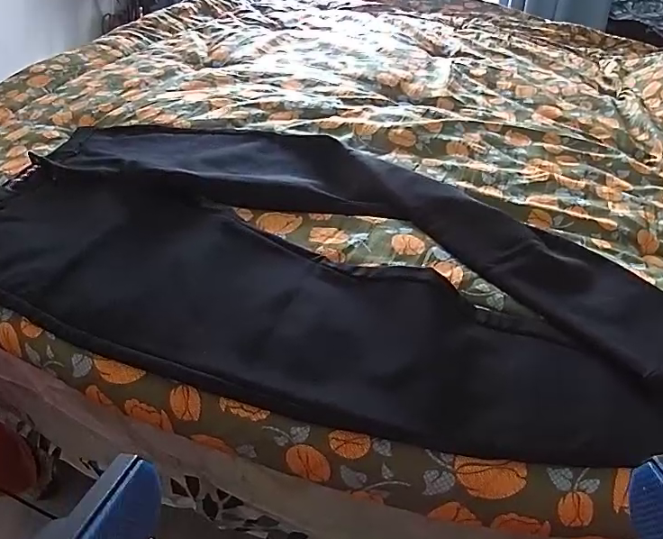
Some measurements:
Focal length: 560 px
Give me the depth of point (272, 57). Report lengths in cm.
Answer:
112.4 cm from the camera.
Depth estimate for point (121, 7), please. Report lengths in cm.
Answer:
Roughly 272.7 cm from the viewpoint.
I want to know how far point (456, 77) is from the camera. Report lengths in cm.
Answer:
110.2 cm, roughly.
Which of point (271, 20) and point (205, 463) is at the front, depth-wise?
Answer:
Point (205, 463) is the nearer one.
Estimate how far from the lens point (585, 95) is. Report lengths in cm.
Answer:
Estimated at 104.6 cm.
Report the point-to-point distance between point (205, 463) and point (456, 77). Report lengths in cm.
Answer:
approx 93.2 cm
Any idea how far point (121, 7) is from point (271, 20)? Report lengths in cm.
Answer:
Around 185.3 cm, point to point.
